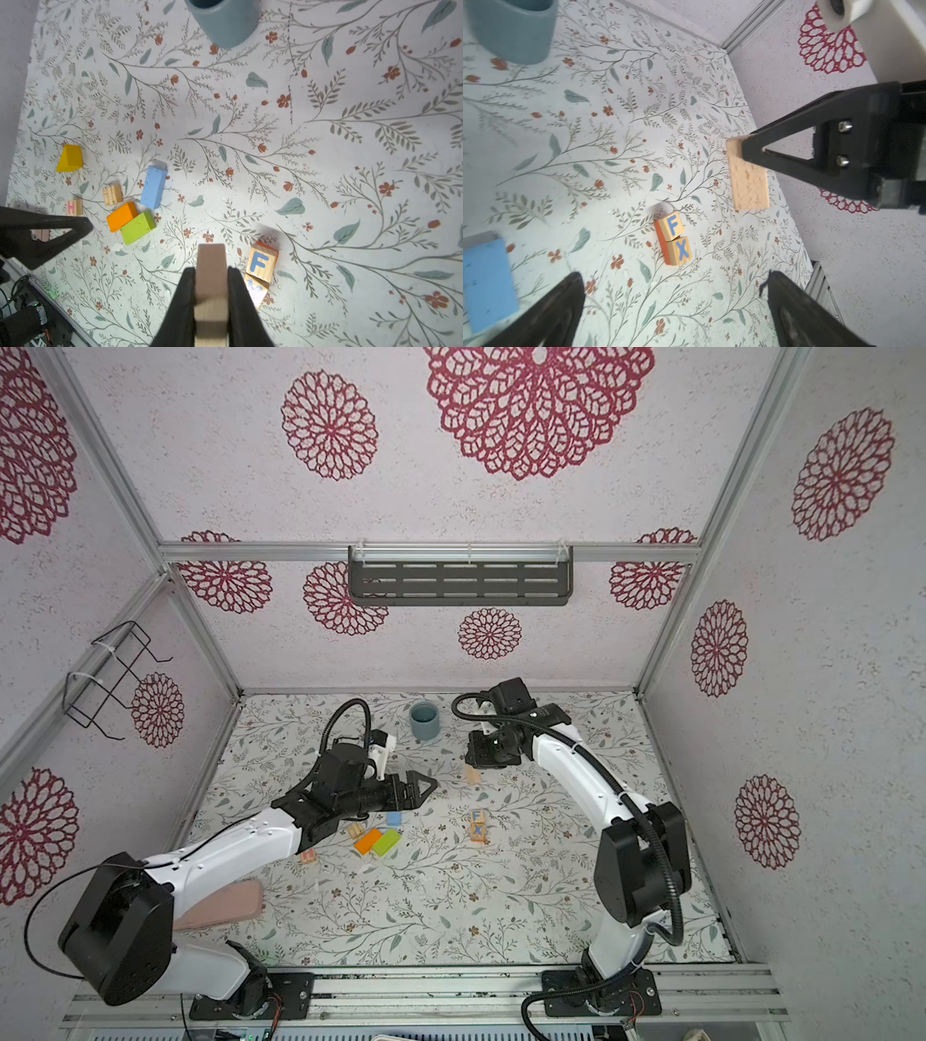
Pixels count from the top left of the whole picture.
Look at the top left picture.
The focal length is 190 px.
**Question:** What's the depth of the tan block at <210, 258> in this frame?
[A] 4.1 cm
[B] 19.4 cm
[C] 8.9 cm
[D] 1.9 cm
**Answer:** [C] 8.9 cm

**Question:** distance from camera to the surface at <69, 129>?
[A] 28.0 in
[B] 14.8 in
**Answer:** [B] 14.8 in

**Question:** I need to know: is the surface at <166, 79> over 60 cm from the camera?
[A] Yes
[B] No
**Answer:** [B] No

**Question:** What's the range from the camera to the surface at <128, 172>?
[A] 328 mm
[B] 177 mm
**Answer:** [A] 328 mm

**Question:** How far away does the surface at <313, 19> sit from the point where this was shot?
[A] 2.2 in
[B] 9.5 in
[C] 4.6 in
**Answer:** [B] 9.5 in

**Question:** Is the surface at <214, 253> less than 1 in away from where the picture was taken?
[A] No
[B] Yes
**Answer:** [A] No

